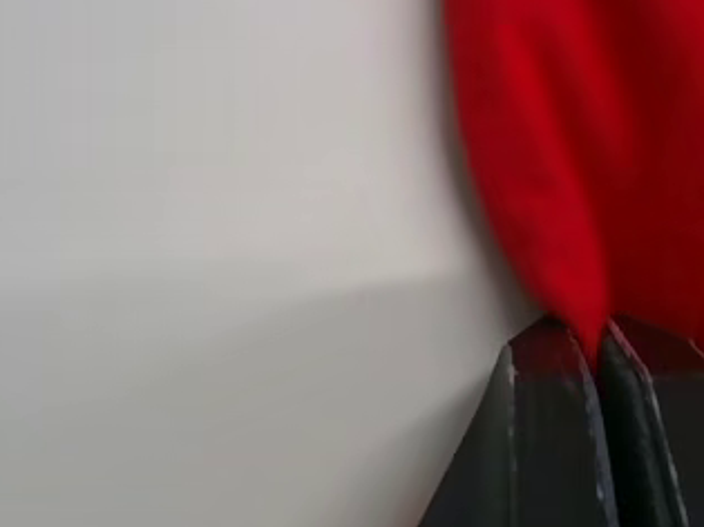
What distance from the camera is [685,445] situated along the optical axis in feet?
0.209

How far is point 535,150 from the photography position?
0.095 m

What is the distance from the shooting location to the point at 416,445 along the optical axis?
0.296 feet

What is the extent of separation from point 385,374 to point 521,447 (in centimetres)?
2.8

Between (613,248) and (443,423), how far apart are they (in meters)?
0.026

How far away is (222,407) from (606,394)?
0.039m

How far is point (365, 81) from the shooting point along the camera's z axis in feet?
0.322

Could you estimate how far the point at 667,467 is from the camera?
0.203 feet

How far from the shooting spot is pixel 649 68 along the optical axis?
97 millimetres

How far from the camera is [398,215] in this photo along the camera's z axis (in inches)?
3.74

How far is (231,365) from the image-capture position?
0.093 m

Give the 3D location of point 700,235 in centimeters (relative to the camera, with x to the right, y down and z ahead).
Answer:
(3.8, -0.3, 9.1)

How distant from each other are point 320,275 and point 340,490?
0.072 feet

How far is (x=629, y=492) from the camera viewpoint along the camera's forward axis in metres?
0.065

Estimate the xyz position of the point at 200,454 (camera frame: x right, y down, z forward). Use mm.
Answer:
(-15, 19, 90)

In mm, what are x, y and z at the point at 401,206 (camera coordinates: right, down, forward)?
(5, -6, 95)

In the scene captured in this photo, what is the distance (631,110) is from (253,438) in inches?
2.13

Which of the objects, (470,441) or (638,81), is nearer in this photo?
(470,441)
